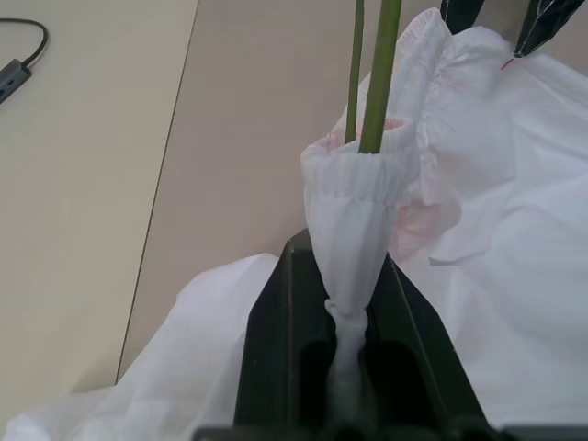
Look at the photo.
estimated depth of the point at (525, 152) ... 8.5 inches
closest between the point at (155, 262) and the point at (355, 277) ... the point at (355, 277)
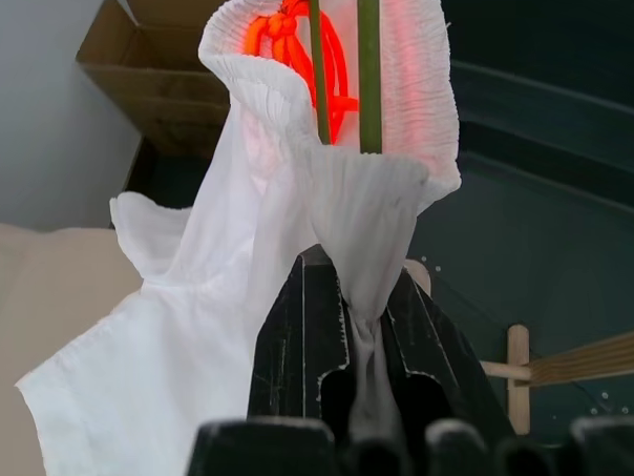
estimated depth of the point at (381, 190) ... 2.6 inches
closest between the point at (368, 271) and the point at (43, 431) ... the point at (368, 271)
